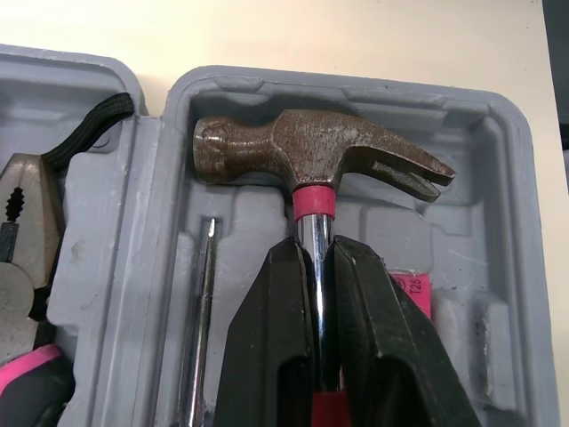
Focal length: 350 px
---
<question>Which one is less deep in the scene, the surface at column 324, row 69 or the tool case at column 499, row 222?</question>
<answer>tool case at column 499, row 222</answer>
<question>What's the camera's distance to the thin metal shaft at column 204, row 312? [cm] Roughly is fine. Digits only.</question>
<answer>10</answer>
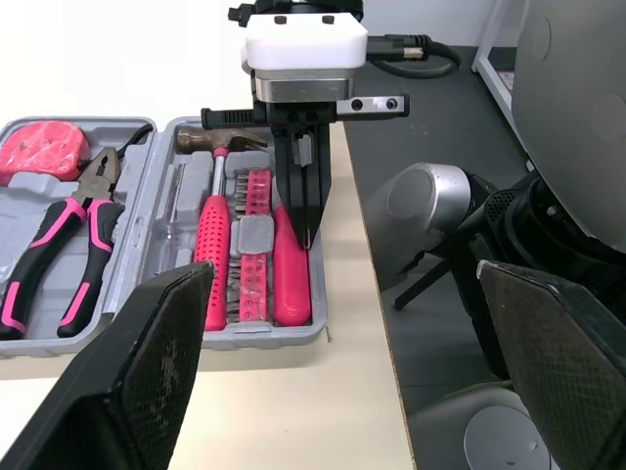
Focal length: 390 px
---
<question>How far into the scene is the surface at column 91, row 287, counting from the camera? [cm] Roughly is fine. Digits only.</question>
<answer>22</answer>
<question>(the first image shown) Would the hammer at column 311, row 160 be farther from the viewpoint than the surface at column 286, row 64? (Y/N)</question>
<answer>N.</answer>
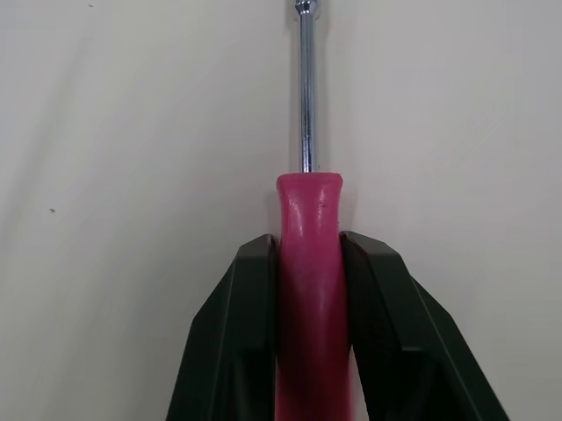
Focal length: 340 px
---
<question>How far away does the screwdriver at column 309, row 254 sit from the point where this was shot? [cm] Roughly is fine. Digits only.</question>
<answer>8</answer>
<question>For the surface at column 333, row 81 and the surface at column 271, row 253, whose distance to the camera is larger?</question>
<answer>surface at column 333, row 81</answer>
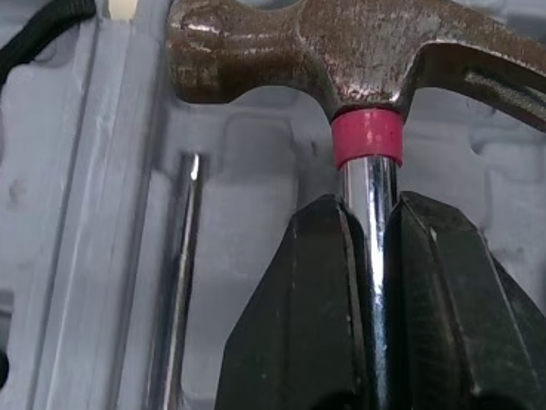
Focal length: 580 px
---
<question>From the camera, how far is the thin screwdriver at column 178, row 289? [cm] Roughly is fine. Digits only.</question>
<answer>13</answer>
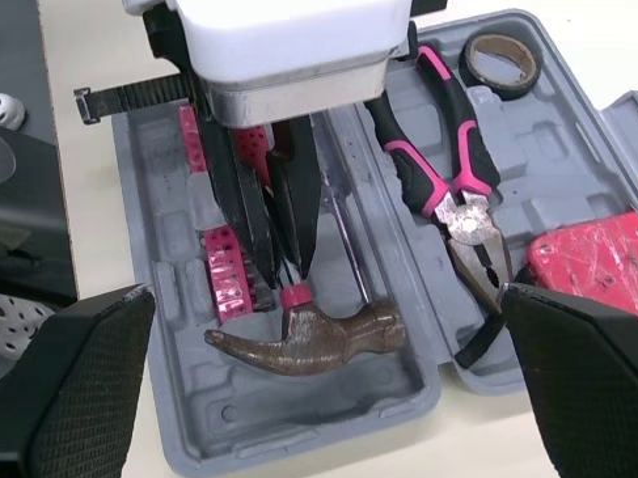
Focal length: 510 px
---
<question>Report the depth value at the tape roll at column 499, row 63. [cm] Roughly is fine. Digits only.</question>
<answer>30</answer>
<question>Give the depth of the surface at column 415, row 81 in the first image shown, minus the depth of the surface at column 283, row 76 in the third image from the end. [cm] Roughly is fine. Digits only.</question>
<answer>3</answer>
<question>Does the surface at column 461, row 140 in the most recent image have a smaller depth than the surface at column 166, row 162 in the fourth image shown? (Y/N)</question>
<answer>N.</answer>
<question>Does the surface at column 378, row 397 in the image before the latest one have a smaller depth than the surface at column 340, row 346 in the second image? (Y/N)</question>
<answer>Y.</answer>
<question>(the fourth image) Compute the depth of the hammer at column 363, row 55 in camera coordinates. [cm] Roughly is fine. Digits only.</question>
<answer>10</answer>
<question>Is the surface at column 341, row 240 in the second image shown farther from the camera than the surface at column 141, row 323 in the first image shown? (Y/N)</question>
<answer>Y.</answer>
